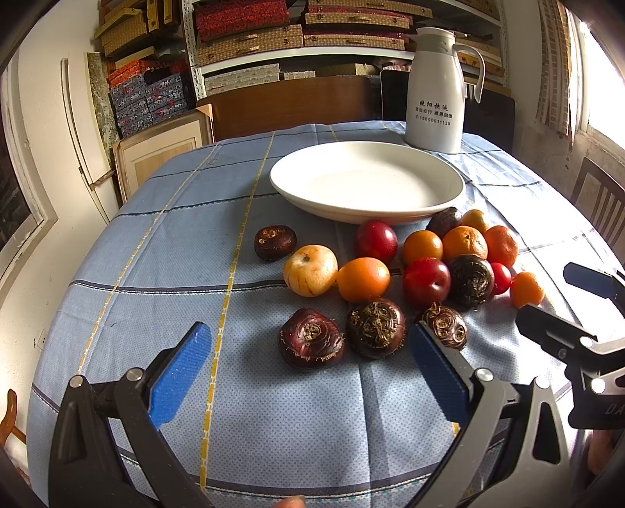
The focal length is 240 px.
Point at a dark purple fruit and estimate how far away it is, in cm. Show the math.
Position in the image: (311, 341)
Edge pixels: (278, 338), (343, 338)
Apparent size = 343 - 278 = 65 px
True size ≈ 4.1 cm
Depth = focal length × true size / apparent size = 240 × 4.1 / 65 = 15.1 cm
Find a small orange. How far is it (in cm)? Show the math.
Position in the image: (363, 279)
Edge pixels: (338, 287), (388, 270)
Apparent size = √((388 - 338)² + (287 - 270)²) = 53 px
True size ≈ 3.9 cm
Depth = focal length × true size / apparent size = 240 × 3.9 / 53 = 17.7 cm
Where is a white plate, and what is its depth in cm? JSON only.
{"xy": [354, 182], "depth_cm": 32.5}
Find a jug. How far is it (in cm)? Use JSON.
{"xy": [437, 88], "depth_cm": 34.9}
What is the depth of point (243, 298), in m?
0.20
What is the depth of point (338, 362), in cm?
15.0
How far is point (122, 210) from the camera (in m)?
0.36
